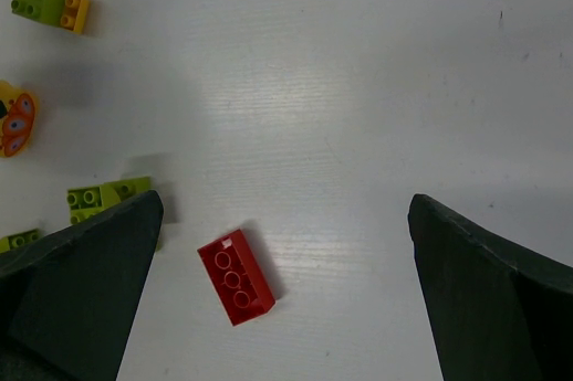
- Which of the red lego at column 243, row 292 and the lime green plastic brick at column 38, row 1 sits nearer to my fingertips?
- The red lego
